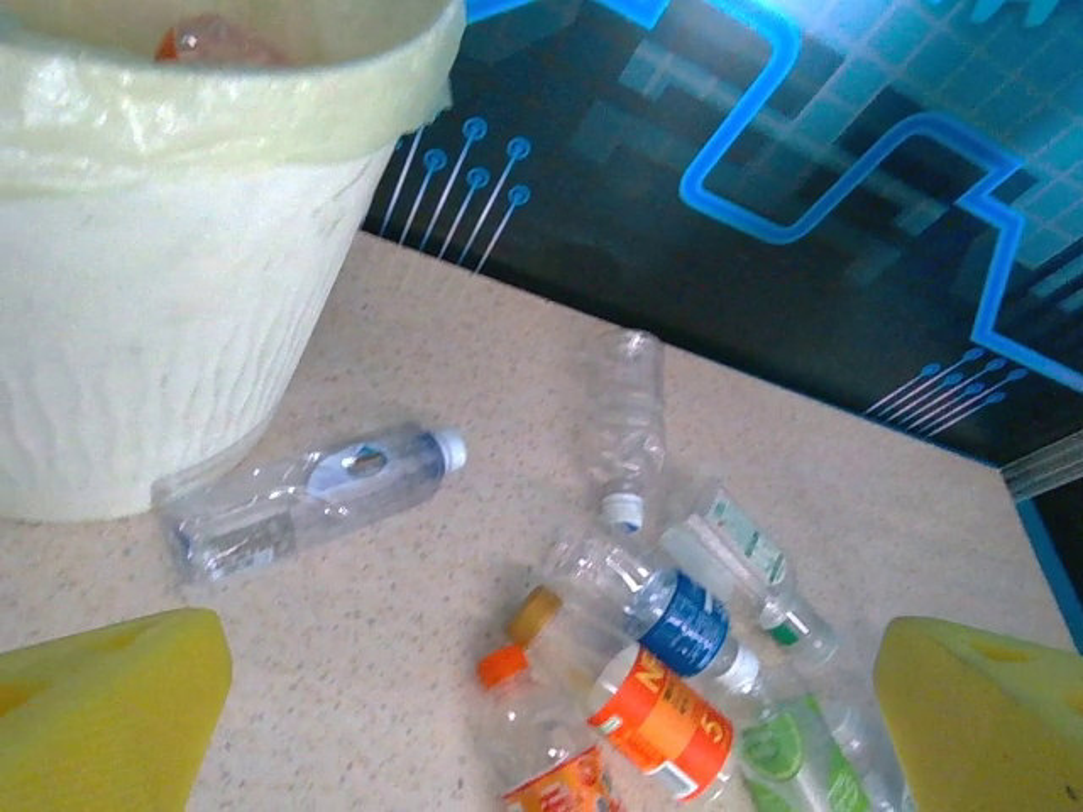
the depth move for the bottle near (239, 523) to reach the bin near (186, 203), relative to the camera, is closer
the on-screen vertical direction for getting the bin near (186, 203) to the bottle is down
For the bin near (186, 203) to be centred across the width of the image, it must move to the right.
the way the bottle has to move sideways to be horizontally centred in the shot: right.
